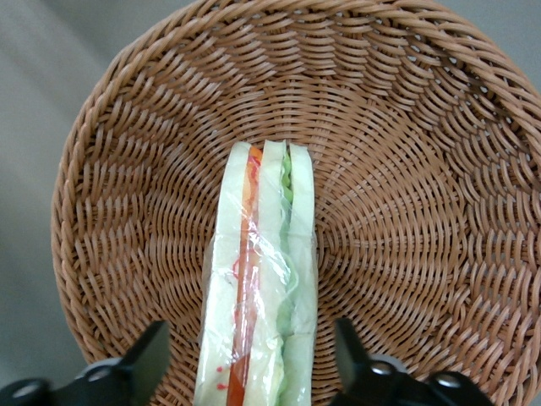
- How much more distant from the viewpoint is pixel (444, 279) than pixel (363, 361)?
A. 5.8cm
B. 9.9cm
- B.
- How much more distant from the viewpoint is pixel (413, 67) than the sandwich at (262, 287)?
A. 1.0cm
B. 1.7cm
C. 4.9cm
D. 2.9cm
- D.
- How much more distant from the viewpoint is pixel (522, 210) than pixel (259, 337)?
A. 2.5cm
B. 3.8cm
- B.
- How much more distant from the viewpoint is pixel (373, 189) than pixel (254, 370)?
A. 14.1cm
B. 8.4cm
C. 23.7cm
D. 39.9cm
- B.
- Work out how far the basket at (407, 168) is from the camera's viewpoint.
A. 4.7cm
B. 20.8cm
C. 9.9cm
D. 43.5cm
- B.
